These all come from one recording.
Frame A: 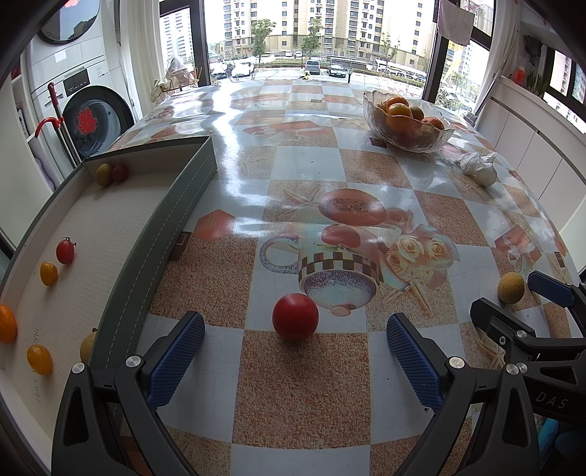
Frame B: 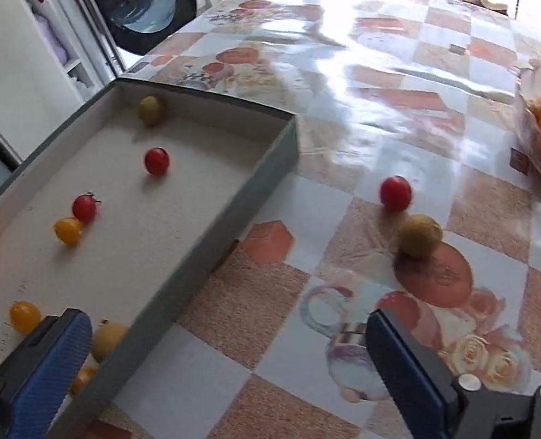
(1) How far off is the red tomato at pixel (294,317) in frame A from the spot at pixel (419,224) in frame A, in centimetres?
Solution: 12.8 cm
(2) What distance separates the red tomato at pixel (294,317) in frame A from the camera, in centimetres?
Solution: 9.6 cm
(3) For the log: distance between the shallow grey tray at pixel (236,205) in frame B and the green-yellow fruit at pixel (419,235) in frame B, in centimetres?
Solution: 10.4 cm
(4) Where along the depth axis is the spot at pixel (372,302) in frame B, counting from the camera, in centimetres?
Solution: 17.6 cm
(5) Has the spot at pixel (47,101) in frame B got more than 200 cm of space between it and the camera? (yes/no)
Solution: no
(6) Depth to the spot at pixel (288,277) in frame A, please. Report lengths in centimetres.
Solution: 13.1 cm
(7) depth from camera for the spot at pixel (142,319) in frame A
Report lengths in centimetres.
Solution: 10.5 cm
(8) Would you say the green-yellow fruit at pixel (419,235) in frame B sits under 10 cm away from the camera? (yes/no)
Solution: no
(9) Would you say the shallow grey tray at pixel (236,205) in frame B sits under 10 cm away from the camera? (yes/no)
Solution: no
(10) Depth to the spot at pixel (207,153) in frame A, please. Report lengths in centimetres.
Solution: 16.8 cm
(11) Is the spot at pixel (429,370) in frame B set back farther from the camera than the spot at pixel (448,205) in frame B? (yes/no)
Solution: no
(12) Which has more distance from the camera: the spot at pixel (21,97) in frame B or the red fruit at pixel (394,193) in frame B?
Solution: the spot at pixel (21,97) in frame B
